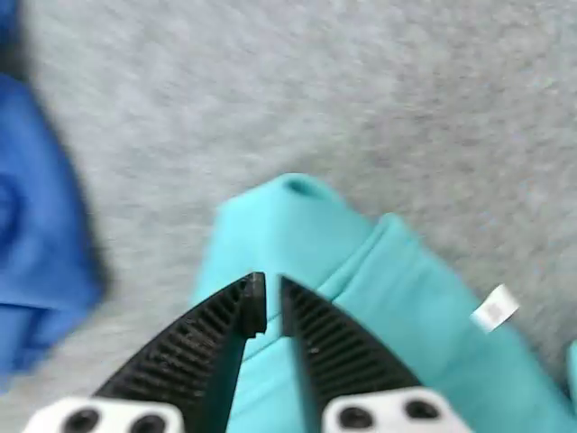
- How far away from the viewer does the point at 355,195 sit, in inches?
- Approximately 8.1in
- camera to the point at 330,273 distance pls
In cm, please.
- Approximately 19.0cm
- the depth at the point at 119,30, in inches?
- Approximately 7.9in
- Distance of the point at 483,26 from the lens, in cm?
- Approximately 20.5cm
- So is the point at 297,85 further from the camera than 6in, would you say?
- Yes
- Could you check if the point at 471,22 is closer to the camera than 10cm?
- No
